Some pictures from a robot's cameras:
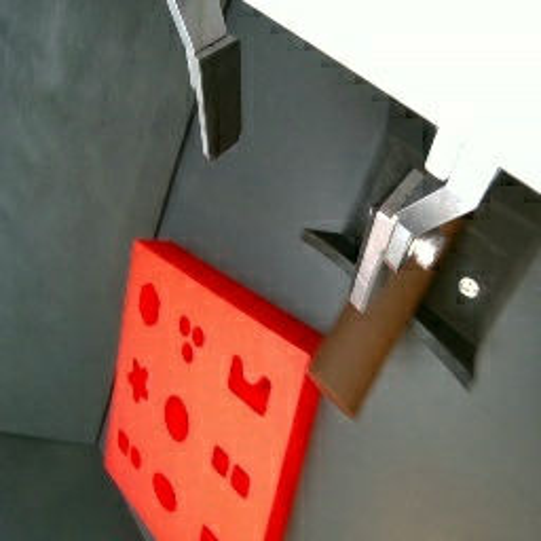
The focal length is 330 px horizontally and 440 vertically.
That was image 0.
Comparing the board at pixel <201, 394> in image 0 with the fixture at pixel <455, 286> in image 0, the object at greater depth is the board.
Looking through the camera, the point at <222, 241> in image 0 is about 36.3cm away.
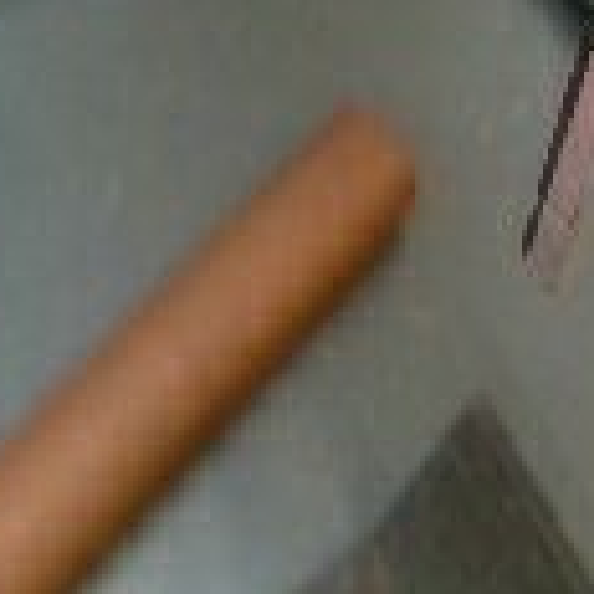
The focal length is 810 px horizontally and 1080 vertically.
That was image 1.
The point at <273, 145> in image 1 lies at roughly 26.7cm from the camera.
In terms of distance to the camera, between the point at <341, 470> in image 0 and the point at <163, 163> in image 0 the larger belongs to the point at <163, 163> in image 0.
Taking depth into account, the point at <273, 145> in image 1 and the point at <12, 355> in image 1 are 9.5cm apart.
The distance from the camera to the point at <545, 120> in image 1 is 27.1cm.
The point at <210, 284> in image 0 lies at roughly 32.4cm from the camera.
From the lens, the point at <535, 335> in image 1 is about 23.7cm away.
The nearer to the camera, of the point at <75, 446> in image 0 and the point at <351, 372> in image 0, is the point at <351, 372> in image 0.
